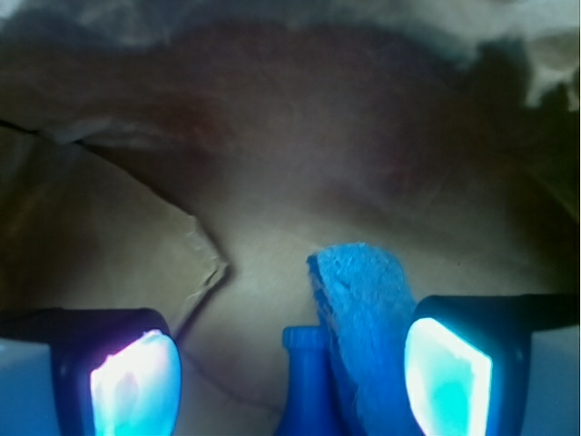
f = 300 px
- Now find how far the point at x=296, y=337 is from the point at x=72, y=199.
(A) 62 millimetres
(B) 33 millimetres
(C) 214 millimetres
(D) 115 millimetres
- (D) 115 millimetres
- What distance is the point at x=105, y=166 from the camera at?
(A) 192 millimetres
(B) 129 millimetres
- (B) 129 millimetres
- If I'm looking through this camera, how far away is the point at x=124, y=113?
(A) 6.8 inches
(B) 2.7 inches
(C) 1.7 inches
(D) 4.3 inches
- (D) 4.3 inches
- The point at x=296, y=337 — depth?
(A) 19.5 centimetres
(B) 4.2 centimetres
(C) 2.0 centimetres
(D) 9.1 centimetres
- (D) 9.1 centimetres
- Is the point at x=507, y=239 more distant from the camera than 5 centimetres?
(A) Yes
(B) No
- (A) Yes
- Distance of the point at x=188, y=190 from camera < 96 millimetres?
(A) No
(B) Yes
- (A) No
